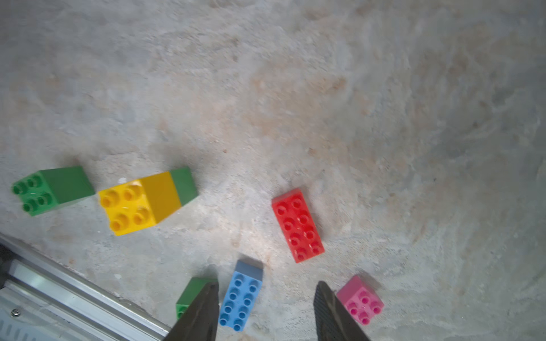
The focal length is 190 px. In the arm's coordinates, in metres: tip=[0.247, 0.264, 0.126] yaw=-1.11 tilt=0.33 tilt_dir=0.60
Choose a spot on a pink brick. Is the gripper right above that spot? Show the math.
Pink brick: at (359, 299)
Spot straight below the gripper: (272, 214)
Gap right in the image ≈ 0.092 m
Gap up in the image ≈ -0.079 m
Image right, in the arm's axes = (cos(yaw), sin(yaw)) = (cos(-1.11), sin(-1.11)) = (0.445, -0.896)
Image up, in the arm's axes = (-sin(yaw), cos(yaw)) = (0.896, 0.445)
Move = gap right × image right + gap up × image up = 0.092 × (0.445, -0.896) + (-0.079) × (0.896, 0.445) = (-0.030, -0.118) m
Goal = tip + move = (0.247, 0.264) + (-0.030, -0.118) = (0.217, 0.146) m
Length of the move = √((-0.030)² + (-0.118)²) = 0.122 m
Lined up (within 0.02 m)? 0.122 ≥ 0.02, so no
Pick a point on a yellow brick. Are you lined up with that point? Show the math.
Yellow brick: at (139, 203)
Spot straight below the gripper: (272, 214)
Gap right in the image ≈ -0.090 m
Gap up in the image ≈ 0.029 m
Image right, in the arm's axes = (cos(yaw), sin(yaw)) = (cos(-1.11), sin(-1.11)) = (0.445, -0.896)
Image up, in the arm's axes = (-sin(yaw), cos(yaw)) = (0.896, 0.445)
Move = gap right × image right + gap up × image up = -0.090 × (0.445, -0.896) + 0.029 × (0.896, 0.445) = (-0.014, 0.094) m
Goal = tip + move = (0.247, 0.264) + (-0.014, 0.094) = (0.233, 0.358) m
Length of the move = √((-0.014)² + 0.094²) = 0.095 m
Lined up (within 0.02 m)? 0.095 ≥ 0.02, so no
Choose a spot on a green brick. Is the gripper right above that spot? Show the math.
Green brick: at (50, 189)
Spot straight below the gripper: (272, 214)
Gap right in the image ≈ -0.203 m
Gap up in the image ≈ 0.029 m
Image right, in the arm's axes = (cos(yaw), sin(yaw)) = (cos(-1.11), sin(-1.11)) = (0.445, -0.896)
Image up, in the arm's axes = (-sin(yaw), cos(yaw)) = (0.896, 0.445)
Move = gap right × image right + gap up × image up = -0.203 × (0.445, -0.896) + 0.029 × (0.896, 0.445) = (-0.064, 0.195) m
Goal = tip + move = (0.247, 0.264) + (-0.064, 0.195) = (0.183, 0.459) m
Length of the move = √((-0.064)² + 0.195²) = 0.205 m
Lined up (within 0.02 m)? 0.205 ≥ 0.02, so no
